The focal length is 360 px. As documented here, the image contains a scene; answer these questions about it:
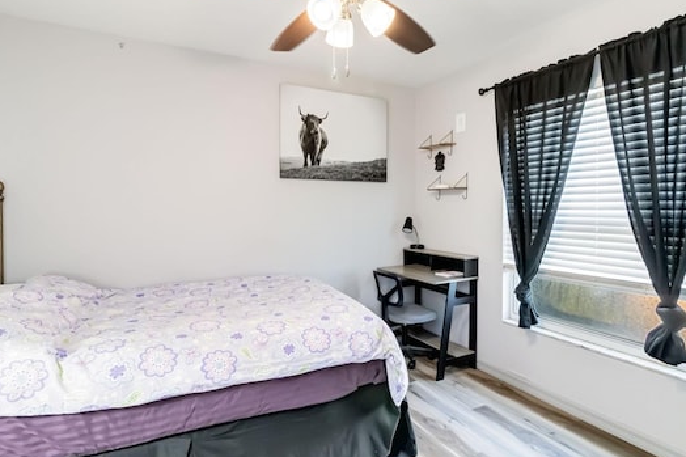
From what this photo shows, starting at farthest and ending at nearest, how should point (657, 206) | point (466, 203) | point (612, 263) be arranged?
1. point (466, 203)
2. point (612, 263)
3. point (657, 206)

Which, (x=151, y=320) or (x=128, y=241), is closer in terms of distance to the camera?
(x=151, y=320)

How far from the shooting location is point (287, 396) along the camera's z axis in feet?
5.75

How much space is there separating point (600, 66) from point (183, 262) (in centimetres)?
316

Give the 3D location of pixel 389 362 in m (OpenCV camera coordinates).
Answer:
(0.25, 0.70, 1.94)

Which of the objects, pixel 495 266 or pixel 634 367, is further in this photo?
pixel 495 266

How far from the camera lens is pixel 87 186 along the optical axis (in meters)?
2.61

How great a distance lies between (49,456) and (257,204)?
206 centimetres

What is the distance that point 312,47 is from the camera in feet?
9.12

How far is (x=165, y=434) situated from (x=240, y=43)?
100 inches

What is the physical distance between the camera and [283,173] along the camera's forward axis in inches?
126

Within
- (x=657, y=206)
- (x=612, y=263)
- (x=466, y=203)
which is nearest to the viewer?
(x=657, y=206)

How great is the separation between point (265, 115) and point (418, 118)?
1.60 m

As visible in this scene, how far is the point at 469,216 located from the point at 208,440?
8.25ft

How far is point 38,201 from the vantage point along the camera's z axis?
2.50 meters

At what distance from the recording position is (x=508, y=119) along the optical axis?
8.88ft

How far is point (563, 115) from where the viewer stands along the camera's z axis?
2307 mm

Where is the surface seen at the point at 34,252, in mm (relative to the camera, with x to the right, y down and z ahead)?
(-2053, 154, 2494)

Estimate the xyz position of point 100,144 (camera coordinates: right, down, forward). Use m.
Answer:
(-1.73, -0.60, 2.63)

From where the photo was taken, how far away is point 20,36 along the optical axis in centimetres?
241

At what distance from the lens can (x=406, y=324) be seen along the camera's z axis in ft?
9.85

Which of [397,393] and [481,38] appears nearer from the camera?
[397,393]

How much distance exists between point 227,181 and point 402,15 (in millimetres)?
1916
